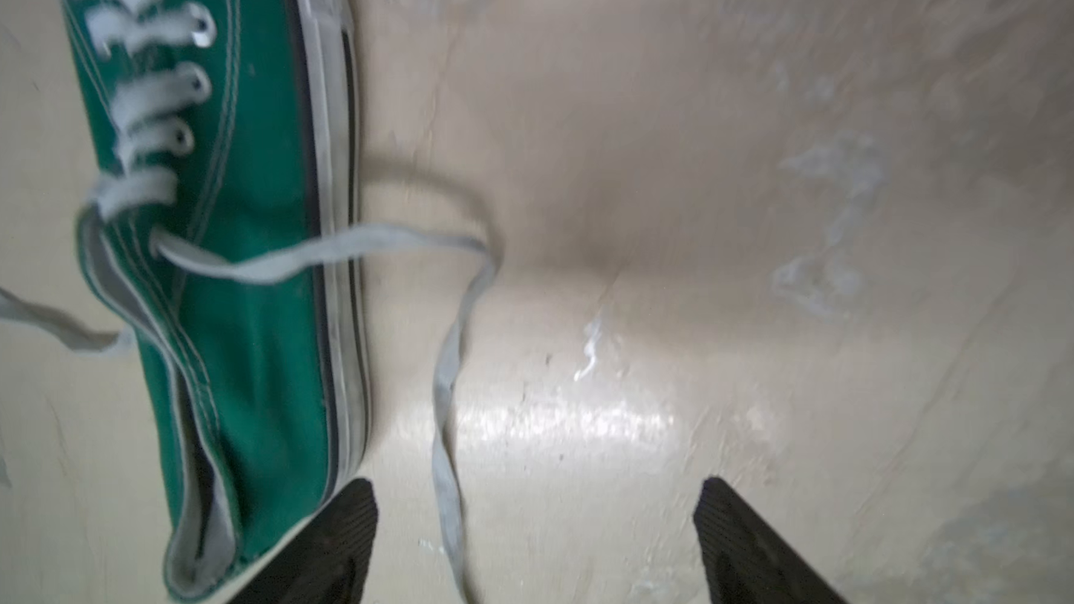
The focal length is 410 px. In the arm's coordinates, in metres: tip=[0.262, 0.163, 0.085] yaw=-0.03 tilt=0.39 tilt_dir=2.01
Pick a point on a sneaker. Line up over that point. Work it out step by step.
Sneaker: at (207, 9)
Where the gripper would land: (565, 386)
Gap right in the image ≈ -0.109 m
Gap up in the image ≈ 0.124 m
Image right, in the arm's axes = (cos(yaw), sin(yaw)) = (cos(-0.03), sin(-0.03)) = (1.000, -0.030)
Image up, in the arm's axes = (-sin(yaw), cos(yaw)) = (0.030, 1.000)
Move = gap right × image right + gap up × image up = -0.109 × (1.000, -0.030) + 0.124 × (0.030, 1.000) = (-0.105, 0.127) m
Target = tip + move = (0.262, 0.163) + (-0.105, 0.127) = (0.157, 0.290) m
Distance to move = √((-0.105)² + 0.127²) = 0.165 m
Lined up already (within 0.02 m)? 0.165 ≥ 0.02, so no
